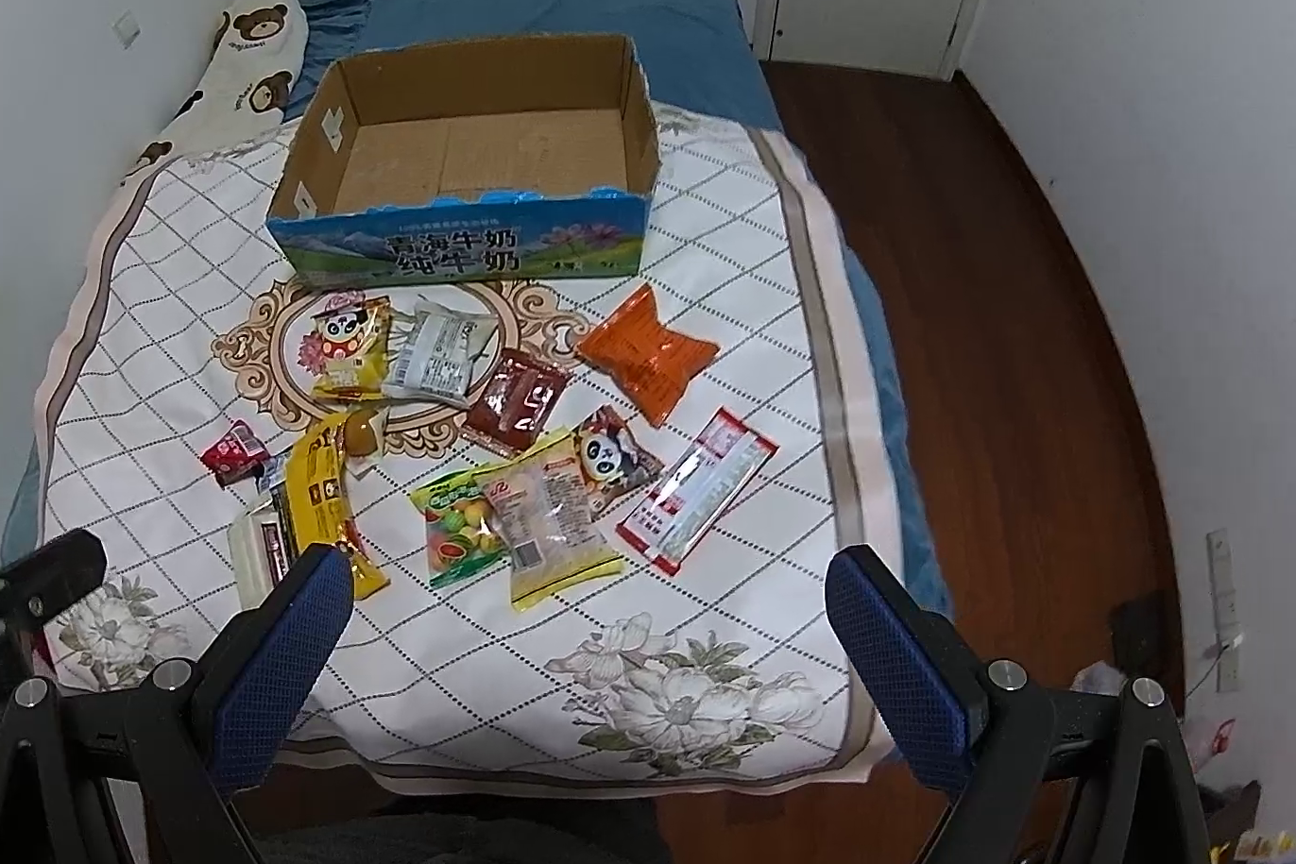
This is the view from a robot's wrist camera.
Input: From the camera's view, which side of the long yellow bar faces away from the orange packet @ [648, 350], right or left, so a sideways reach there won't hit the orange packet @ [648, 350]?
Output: left
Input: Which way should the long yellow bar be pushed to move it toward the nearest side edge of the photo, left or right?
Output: left
